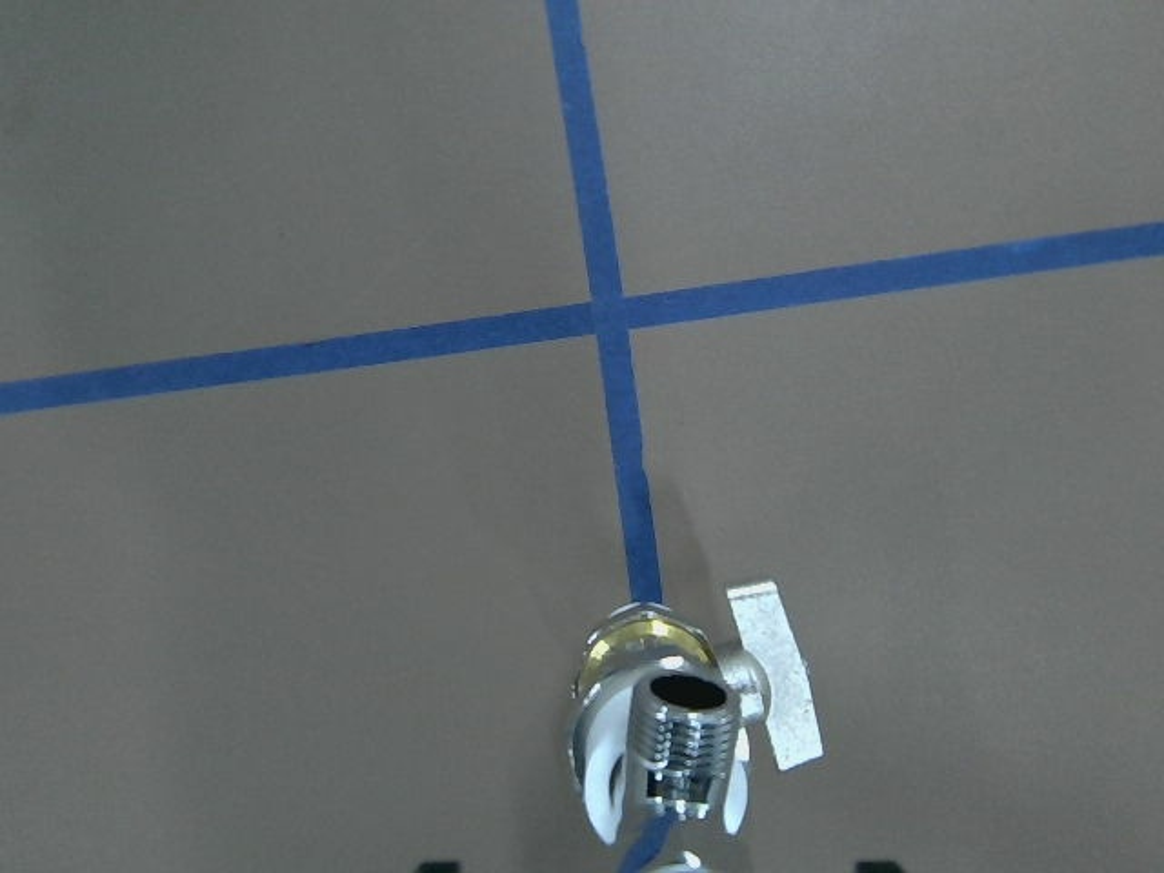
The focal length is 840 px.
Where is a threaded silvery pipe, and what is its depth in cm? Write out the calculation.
Location: (684, 713)
Endpoints: (679, 815), (686, 673)
Span in pixels = √((686 - 679)² + (815 - 673)²) = 142 px
Physical span ≈ 2.9 cm
Depth = focal length × physical span / span in pixels = 840 × 2.9 / 142 = 17.2 cm
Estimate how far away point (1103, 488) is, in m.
0.255
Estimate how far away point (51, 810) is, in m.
0.278
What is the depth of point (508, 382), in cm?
26.4
